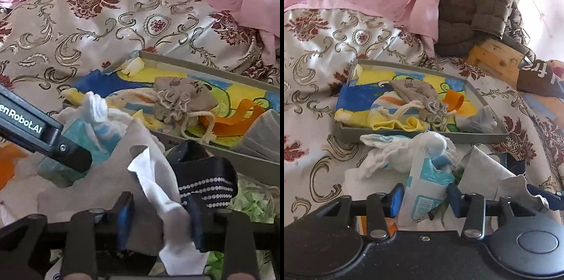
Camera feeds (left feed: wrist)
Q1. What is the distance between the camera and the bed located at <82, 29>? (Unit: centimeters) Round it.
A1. 58 cm

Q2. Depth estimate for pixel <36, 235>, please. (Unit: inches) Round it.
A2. 3 in

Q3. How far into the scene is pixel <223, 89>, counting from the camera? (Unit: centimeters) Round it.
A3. 50 cm

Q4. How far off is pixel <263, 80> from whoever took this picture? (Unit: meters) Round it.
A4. 0.60 m

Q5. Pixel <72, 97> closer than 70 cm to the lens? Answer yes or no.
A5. yes

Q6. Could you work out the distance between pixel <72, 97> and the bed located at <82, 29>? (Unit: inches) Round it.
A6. 11 in

